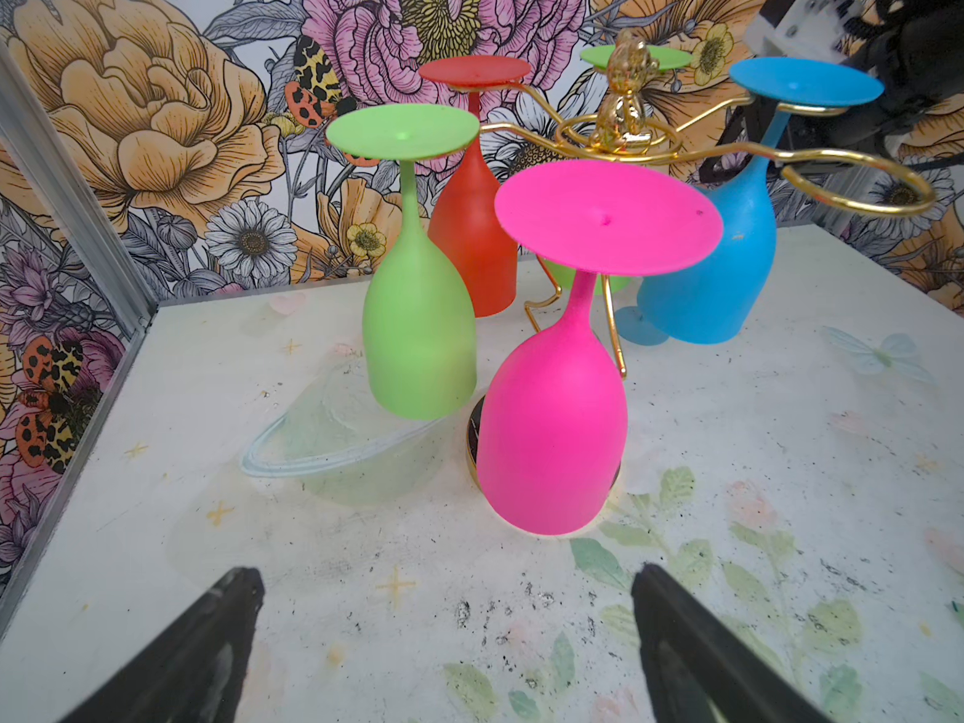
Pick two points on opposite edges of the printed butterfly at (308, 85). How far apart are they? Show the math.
Real span ≈ 7.0 cm
Edges: (285, 100), (333, 69)
Span in pixels = √((333 - 285)² + (100 - 69)²) = 57 px
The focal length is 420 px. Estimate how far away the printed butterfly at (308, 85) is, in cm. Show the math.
Distance from the camera = focal length · real span / span in pixels = 420 · 7.0 / 57 = 51.6 cm
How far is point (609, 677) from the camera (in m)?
0.305
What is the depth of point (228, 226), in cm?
60.6
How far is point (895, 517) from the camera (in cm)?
38.0
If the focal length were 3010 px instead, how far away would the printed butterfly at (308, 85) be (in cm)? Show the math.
Distance from the camera = focal length · real span / span in pixels = 3010 · 7.0 / 57 = 369.6 cm
